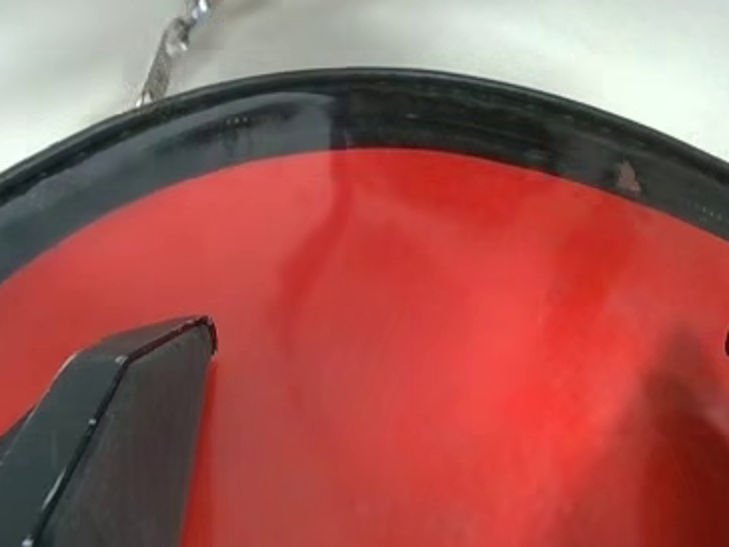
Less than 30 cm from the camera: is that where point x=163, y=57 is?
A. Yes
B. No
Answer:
A
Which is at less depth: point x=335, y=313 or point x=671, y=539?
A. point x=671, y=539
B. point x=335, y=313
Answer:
A
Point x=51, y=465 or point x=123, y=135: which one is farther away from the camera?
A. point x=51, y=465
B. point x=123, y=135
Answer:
B
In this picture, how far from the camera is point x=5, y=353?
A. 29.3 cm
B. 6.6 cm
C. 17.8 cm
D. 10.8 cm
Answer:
D
